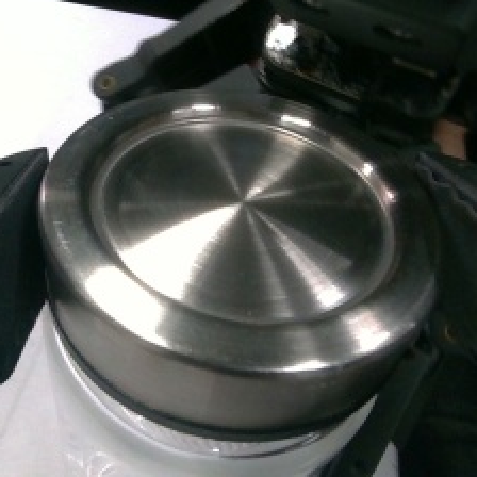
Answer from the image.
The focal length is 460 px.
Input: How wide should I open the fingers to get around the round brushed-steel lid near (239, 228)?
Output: about 63 mm
